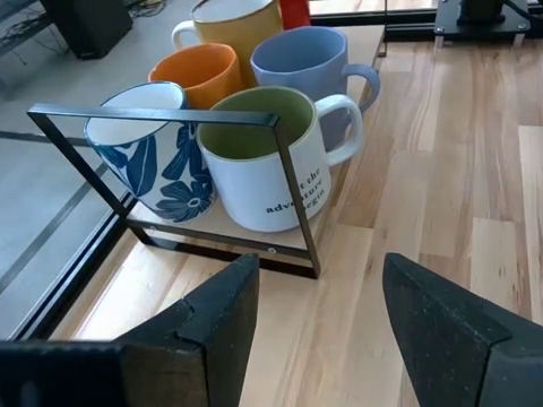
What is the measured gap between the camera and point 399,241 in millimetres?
337

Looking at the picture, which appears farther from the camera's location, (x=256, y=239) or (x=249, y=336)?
(x=256, y=239)

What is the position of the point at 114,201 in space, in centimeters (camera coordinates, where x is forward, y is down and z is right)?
(36.0, -0.2, -15.0)

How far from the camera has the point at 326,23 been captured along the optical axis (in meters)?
0.656

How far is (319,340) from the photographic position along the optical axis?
0.294m

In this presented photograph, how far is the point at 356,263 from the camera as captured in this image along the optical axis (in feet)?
1.090

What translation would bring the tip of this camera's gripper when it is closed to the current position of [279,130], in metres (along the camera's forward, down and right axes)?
(0.100, -0.061, -0.012)

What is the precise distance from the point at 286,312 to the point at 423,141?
0.832ft

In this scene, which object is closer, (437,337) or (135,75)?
(437,337)

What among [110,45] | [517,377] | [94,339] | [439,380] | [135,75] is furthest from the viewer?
[110,45]

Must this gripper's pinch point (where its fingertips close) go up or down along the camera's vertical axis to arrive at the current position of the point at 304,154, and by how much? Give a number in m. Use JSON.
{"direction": "up", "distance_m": 0.056}

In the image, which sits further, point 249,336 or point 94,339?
point 94,339

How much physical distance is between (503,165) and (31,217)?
82.11 inches

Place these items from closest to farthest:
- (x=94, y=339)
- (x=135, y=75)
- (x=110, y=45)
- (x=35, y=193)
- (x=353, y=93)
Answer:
(x=94, y=339), (x=353, y=93), (x=35, y=193), (x=135, y=75), (x=110, y=45)

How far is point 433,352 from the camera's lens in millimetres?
75

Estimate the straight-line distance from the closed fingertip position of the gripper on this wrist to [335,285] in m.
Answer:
0.225

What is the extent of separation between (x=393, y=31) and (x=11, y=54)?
4228 mm

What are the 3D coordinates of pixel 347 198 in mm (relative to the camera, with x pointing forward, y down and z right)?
(386, -5, 82)

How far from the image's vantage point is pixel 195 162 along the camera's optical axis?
0.310 meters

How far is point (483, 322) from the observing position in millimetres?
63

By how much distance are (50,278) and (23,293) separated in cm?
11.3

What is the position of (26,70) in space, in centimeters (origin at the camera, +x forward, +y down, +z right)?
(331.6, -116.2, -213.6)

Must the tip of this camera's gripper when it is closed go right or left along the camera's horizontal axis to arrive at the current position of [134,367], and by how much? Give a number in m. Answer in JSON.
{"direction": "left", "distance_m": 0.031}

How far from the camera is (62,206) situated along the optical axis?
1.881 metres

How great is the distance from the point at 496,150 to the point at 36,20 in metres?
4.046

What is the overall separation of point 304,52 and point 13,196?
2213mm

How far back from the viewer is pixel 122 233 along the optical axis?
0.425 metres
